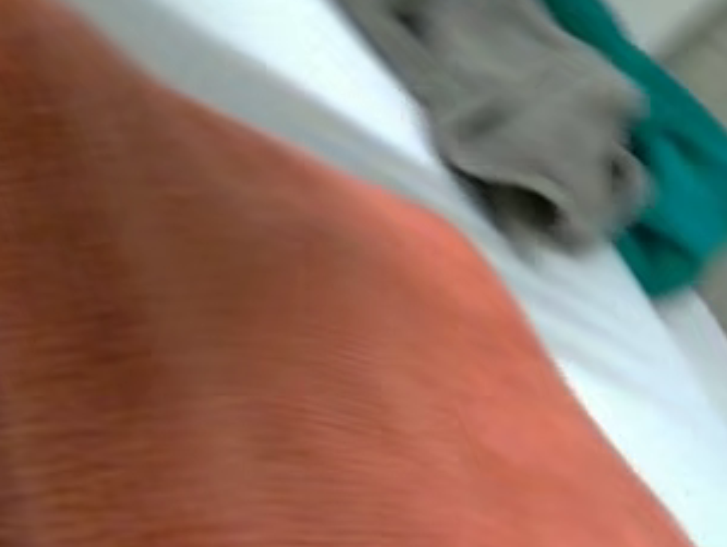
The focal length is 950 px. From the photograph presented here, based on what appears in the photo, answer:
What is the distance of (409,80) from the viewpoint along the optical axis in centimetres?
51.3

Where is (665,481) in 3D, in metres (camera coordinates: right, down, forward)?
(0.130, 0.089, 0.429)

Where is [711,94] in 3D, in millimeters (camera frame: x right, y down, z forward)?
(306, -159, 845)

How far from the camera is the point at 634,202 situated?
1.765ft

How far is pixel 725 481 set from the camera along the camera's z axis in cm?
48.7

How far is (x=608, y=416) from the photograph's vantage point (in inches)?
16.81

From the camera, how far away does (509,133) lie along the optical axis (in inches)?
18.80

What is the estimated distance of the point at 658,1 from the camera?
0.833 m

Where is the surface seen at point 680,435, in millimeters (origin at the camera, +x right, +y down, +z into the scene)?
(154, 78, 481)

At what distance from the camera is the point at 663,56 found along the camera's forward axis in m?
0.872

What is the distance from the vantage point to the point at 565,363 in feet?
1.410

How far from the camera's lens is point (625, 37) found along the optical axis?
0.606m
